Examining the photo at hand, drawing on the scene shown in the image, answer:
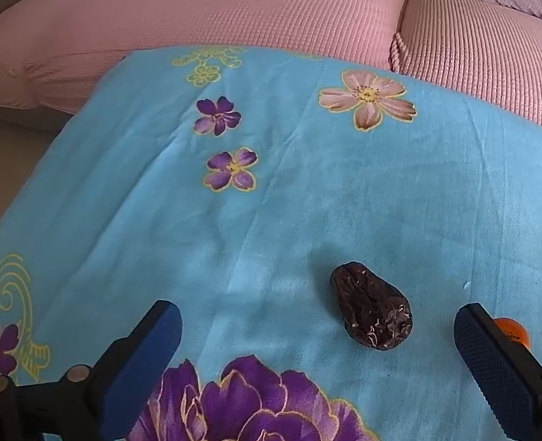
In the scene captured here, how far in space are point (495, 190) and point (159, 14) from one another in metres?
0.527

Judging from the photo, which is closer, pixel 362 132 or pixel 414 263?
pixel 414 263

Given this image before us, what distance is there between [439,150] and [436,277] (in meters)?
0.114

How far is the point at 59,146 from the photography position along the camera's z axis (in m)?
0.270

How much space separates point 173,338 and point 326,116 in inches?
8.77

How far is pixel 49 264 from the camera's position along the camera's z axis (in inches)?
8.17

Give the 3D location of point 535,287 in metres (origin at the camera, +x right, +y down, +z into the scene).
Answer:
(0.190, 0.052, 0.179)

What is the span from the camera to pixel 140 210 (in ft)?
0.756

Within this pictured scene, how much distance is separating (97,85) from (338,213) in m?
0.319

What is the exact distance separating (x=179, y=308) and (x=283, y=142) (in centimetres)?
14.7

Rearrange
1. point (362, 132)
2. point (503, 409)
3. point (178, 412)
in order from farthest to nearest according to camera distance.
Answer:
1. point (362, 132)
2. point (178, 412)
3. point (503, 409)

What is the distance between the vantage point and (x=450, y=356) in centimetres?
16.7

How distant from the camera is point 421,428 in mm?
146

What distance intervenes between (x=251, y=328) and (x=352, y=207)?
0.106 metres

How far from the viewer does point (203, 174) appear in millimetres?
244

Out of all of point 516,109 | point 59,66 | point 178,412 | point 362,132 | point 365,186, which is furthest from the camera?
point 59,66

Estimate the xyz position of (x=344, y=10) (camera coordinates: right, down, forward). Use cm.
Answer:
(9.9, -30.8, 40.3)

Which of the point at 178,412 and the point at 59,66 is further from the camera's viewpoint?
the point at 59,66

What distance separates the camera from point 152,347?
9.2 centimetres

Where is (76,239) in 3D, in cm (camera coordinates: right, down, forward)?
(-14.9, 1.6, 21.9)

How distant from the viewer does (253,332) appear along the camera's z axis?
18.6 centimetres

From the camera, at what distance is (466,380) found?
15.7 cm

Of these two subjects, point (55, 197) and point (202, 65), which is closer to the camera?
point (55, 197)
